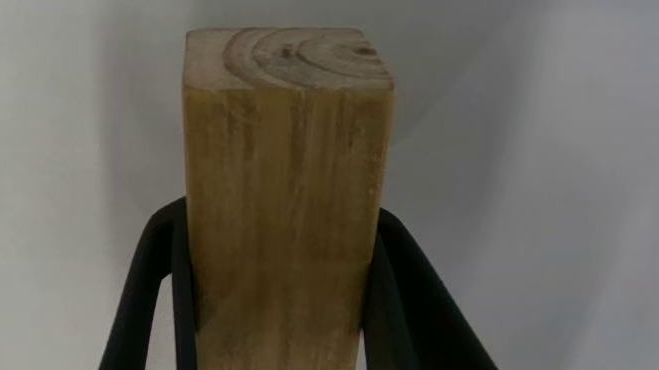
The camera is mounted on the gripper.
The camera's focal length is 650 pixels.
Guess how far point x=59, y=36 is from the lens. Reply in plain English.
=> Looks like 11.6 centimeters.
Work out which of point x=428, y=0 and point x=521, y=342 is closer to the camera. Reply in plain English.
=> Point x=428, y=0 is nearer.
Looking at this photo, what's the depth of point x=248, y=129? Reply in plain English.
=> About 8.9 centimeters from the camera.
Distance of point x=400, y=314 from camera < 20 centimeters?
=> Yes
Can you tell how far point x=98, y=319 is from the camera? Reply in plain English.
=> About 14.4 centimeters from the camera.
In this image, is point x=102, y=174 over 20 centimeters away from the camera?
=> No
